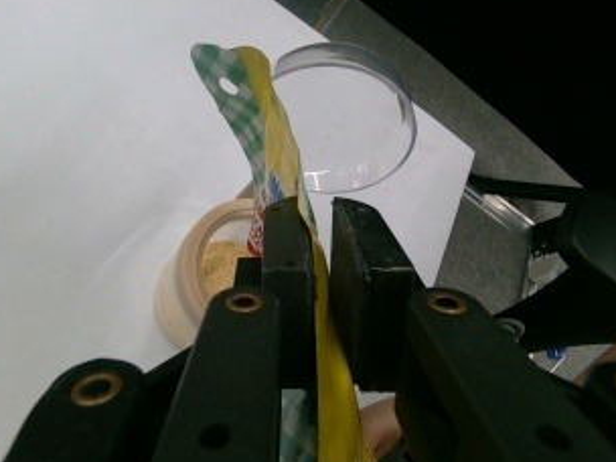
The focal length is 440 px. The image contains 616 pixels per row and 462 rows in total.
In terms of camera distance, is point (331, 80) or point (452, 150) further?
point (452, 150)

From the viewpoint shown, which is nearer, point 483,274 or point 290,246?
point 290,246

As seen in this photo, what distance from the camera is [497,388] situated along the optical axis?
57 millimetres

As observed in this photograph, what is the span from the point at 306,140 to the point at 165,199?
0.137 m

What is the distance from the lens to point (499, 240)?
1451mm

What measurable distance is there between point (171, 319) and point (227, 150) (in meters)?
0.140

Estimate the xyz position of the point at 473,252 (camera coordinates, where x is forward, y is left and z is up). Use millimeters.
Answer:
(1382, -500, -65)

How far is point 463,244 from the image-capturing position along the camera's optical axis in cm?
137.4

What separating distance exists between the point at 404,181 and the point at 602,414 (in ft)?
1.206

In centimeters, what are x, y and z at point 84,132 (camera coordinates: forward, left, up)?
(29.7, 15.8, 6.9)

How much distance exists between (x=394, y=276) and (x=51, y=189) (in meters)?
0.272

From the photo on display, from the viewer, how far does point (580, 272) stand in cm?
37.6

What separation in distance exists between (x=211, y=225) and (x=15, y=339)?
14.2 centimetres

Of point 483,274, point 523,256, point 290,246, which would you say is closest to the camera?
point 290,246

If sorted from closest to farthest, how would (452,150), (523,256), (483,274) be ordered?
(452,150) < (483,274) < (523,256)

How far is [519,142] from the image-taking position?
158.9 cm

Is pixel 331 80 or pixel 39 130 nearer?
pixel 331 80

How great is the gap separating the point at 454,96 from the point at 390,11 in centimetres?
43.9

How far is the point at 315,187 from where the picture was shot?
0.235 meters

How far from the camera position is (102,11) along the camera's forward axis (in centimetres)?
33.1

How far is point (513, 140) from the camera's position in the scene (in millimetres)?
1580

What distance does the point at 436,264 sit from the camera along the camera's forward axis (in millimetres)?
405

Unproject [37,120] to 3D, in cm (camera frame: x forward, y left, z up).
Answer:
(28.5, 18.5, 7.6)
